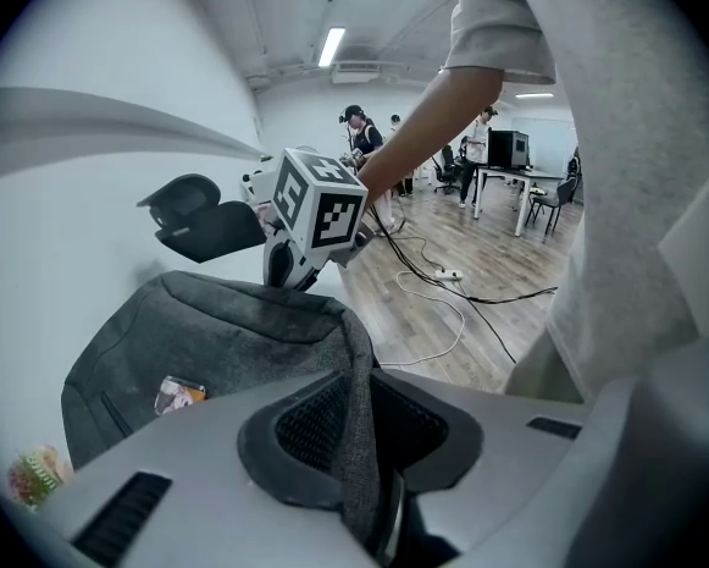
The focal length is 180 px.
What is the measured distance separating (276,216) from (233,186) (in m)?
2.243

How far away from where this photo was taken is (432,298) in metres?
1.283

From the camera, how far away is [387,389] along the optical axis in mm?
83

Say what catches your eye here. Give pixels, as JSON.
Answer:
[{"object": "grey fabric", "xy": [356, 433]}]

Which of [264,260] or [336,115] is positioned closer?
[264,260]

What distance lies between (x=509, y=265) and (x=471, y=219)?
125.7cm

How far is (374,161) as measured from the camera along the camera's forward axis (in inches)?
8.12

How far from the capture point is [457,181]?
3540 millimetres

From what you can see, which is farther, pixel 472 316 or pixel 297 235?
pixel 472 316

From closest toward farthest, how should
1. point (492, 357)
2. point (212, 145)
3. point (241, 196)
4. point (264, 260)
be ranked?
point (264, 260), point (492, 357), point (212, 145), point (241, 196)

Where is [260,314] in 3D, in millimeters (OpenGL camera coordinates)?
(-101, -33, -185)

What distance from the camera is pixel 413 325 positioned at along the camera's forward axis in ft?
3.706

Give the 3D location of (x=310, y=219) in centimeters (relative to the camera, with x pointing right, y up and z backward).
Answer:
(-3.6, 5.3, -14.3)

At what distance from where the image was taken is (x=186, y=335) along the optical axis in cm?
14.6

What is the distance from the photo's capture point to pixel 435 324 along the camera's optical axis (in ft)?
3.613

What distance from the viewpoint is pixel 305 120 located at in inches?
128.56

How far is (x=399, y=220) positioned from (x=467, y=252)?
124.3 cm

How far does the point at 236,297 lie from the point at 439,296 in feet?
4.397
